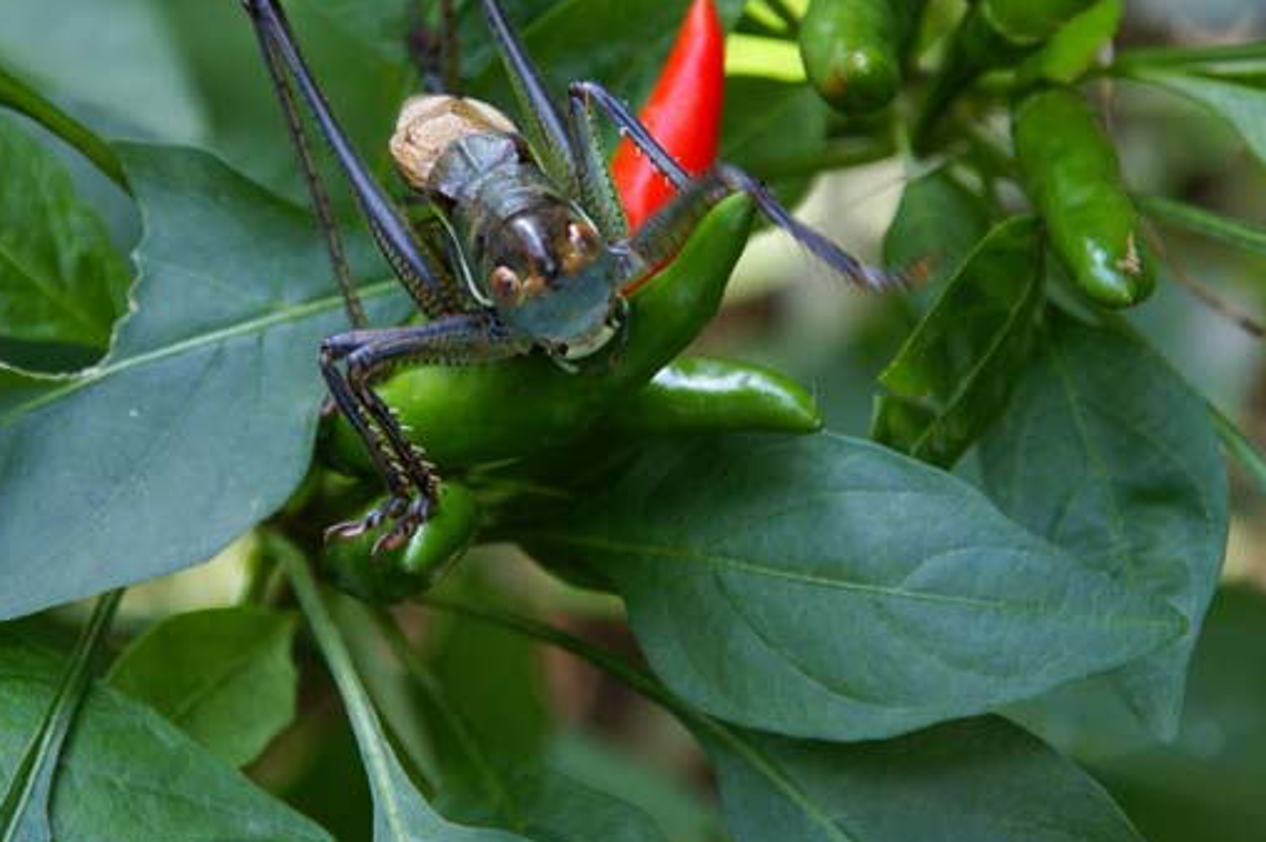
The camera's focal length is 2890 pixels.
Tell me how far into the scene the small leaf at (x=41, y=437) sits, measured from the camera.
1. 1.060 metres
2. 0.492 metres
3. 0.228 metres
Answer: 3.
